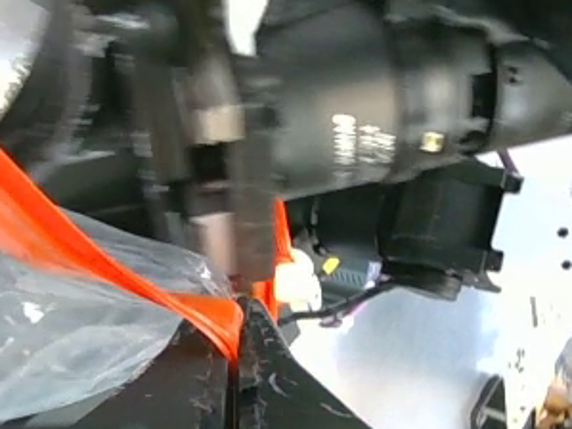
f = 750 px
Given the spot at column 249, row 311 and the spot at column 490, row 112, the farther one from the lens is the spot at column 490, row 112.
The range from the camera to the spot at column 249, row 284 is 7.4 in.
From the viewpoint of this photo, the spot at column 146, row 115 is 5.9 in away.
